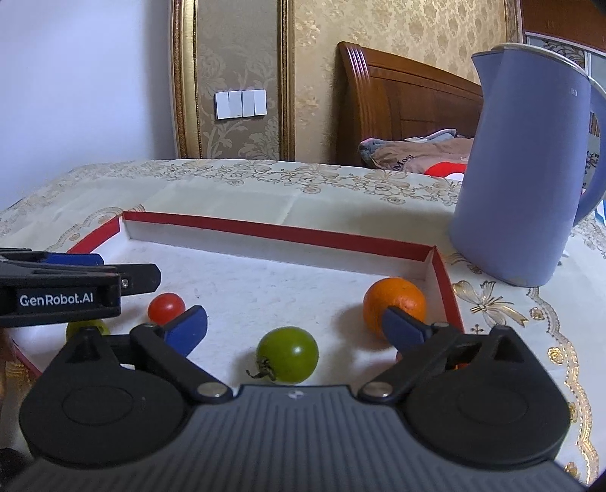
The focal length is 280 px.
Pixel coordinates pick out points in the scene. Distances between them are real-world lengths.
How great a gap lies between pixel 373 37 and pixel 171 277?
1305mm

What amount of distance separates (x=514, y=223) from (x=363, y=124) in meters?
0.910

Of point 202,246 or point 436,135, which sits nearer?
point 202,246

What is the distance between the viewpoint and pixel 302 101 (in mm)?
986

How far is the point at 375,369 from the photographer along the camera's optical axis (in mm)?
156

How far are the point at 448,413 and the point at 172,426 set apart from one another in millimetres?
56

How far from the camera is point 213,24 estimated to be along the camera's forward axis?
2.193ft

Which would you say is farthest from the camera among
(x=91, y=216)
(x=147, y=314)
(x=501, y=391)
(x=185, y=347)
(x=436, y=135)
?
(x=436, y=135)

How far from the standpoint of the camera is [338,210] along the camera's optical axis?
0.350m

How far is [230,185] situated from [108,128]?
66.0 cm

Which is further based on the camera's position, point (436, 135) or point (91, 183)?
point (436, 135)

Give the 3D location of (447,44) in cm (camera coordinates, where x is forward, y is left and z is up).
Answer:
(122.3, -93.1, 118.6)

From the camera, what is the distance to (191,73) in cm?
70.6

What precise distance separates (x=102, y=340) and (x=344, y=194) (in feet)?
1.181

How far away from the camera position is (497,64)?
0.577 feet

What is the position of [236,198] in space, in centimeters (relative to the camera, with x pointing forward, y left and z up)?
(37.6, 7.8, 5.5)

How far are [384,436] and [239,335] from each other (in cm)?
15.2

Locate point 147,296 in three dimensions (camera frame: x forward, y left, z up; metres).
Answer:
(0.211, 0.123, -0.048)

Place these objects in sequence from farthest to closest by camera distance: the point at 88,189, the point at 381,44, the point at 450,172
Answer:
the point at 381,44, the point at 450,172, the point at 88,189

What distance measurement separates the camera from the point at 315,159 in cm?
112.6

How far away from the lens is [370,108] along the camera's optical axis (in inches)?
39.87

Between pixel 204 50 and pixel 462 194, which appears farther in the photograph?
pixel 204 50

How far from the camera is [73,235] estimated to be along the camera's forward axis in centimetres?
30.2
